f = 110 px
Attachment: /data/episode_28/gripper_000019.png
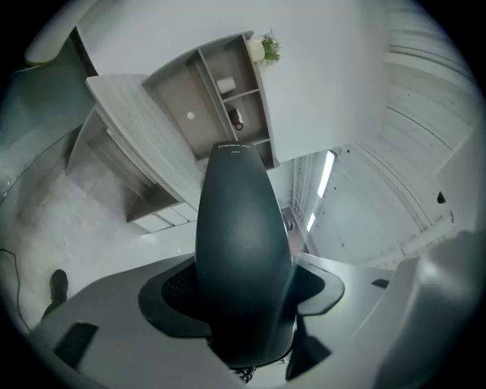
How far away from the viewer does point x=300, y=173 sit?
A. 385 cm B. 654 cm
A.
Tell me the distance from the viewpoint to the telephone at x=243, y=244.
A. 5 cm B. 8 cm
B.
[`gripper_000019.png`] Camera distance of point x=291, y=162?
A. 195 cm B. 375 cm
B.
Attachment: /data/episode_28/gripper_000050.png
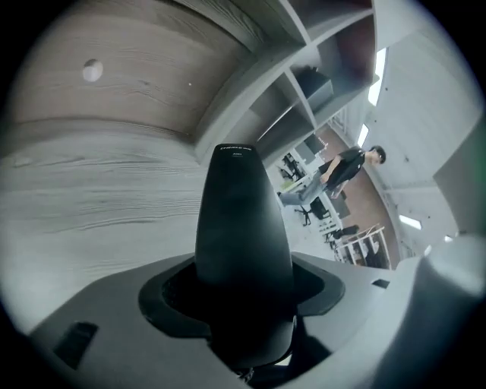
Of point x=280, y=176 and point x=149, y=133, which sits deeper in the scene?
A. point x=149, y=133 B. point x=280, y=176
B.
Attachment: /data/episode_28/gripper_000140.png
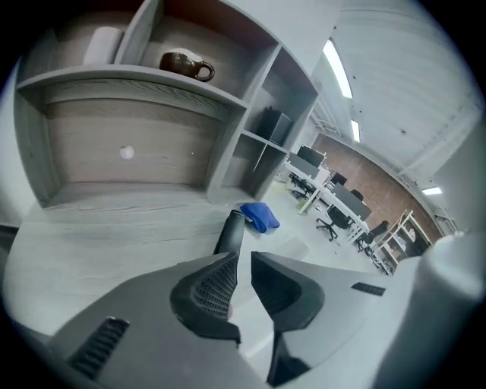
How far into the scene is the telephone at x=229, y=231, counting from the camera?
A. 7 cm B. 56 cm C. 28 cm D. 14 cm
C.
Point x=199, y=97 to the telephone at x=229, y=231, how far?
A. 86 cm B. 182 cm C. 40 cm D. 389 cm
C.
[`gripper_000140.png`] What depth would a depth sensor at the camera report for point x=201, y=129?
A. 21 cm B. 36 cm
B.
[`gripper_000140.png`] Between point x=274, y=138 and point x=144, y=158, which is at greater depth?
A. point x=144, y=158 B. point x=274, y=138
B.
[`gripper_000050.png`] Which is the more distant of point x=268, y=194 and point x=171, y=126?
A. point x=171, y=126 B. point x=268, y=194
A.
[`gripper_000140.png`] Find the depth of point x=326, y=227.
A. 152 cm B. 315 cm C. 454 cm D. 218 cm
D.
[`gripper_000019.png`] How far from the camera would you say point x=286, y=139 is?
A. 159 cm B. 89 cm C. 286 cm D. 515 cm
B.
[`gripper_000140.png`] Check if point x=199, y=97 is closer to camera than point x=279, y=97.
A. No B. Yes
B.
